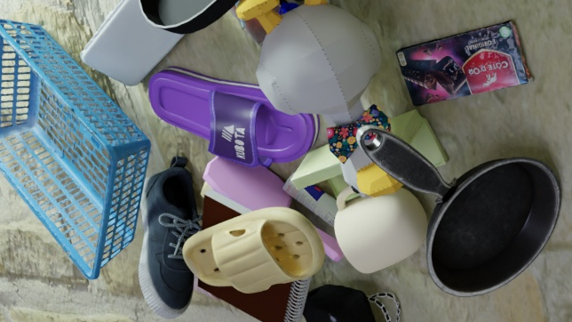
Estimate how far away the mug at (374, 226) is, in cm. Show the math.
Edges: (333, 231), (427, 231)
Actual span parallel to the image plane: about 12.0 cm
Apparent span = 427 - 333 = 94 px
Focal length: about 820 px
Depth = focal length * actual span / apparent span = 820 * 12.0 / 94 = 104.7 cm
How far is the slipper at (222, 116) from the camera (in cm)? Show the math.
Edges: (148, 87), (314, 143)
Actual span parallel to the image plane: about 23.9 cm
Apparent span = sqrt((314 - 148)^2 + (143 - 87)^2) = 175 px
Depth = focal length * actual span / apparent span = 820 * 23.9 / 175 = 112.0 cm
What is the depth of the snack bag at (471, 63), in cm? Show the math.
Edges: (404, 81), (523, 50)
Actual span parallel to the image plane: about 14.3 cm
Apparent span = sqrt((523 - 404)^2 + (81 - 50)^2) = 123 px
Depth = focal length * actual span / apparent span = 820 * 14.3 / 123 = 95.3 cm
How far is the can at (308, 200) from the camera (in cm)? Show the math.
Edges: (286, 180), (335, 217)
Actual span parallel to the image plane: about 8.4 cm
Apparent span = sqrt((335 - 286)^2 + (217 - 180)^2) = 61 px
Depth = focal length * actual span / apparent span = 820 * 8.4 / 61 = 112.9 cm
